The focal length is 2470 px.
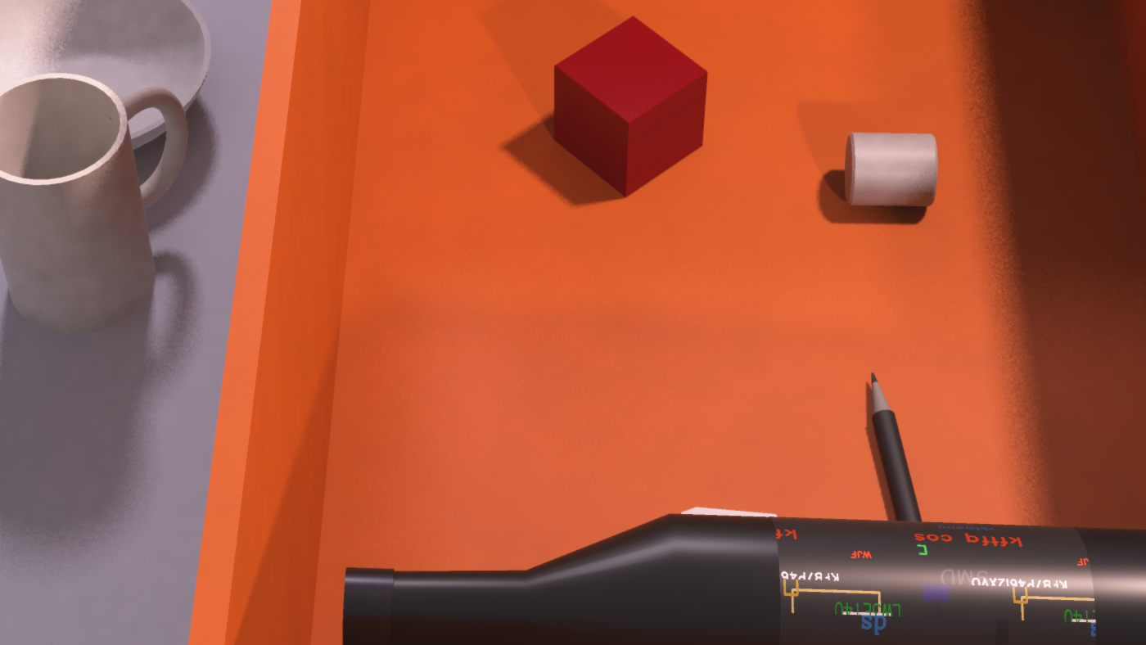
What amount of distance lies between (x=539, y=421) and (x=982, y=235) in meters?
0.236

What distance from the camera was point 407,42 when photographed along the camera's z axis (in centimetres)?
124.3

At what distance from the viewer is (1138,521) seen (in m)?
1.060

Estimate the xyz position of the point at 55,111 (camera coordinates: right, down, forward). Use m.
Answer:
(-0.232, -0.094, 1.104)

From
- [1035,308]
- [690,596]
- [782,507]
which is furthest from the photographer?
[1035,308]

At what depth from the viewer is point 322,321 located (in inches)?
41.09

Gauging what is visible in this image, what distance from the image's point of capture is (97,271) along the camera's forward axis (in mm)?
1097

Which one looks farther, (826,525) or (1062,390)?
(1062,390)

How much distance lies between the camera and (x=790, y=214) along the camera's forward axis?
117.1 centimetres

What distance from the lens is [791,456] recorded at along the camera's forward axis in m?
1.080

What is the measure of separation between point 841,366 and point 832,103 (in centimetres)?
16.6

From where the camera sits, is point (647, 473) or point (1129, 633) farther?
point (647, 473)

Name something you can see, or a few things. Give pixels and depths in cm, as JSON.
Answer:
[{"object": "mug", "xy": [84, 216], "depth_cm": 106.9}, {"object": "block", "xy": [629, 105], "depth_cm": 114.4}]

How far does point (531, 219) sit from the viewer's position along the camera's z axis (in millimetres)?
1167

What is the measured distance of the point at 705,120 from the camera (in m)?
1.210

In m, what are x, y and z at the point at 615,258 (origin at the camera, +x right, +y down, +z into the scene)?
(0.020, -0.030, 1.153)

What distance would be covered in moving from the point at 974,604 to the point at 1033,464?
234mm

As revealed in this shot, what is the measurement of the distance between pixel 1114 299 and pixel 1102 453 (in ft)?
0.297
